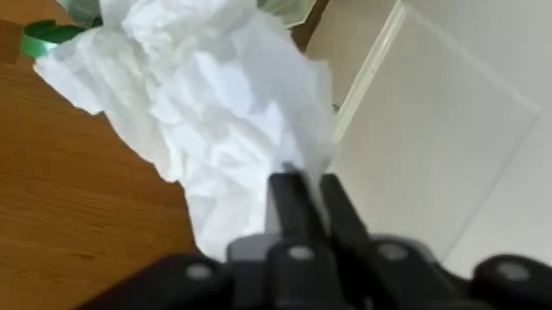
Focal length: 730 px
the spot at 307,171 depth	16 centimeters
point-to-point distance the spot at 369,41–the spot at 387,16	4 centimeters
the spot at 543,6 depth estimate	68 centimeters
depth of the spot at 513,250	67 centimeters
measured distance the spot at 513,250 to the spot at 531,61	17 centimeters
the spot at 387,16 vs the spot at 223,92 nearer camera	The spot at 223,92
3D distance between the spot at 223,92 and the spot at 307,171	3 centimeters
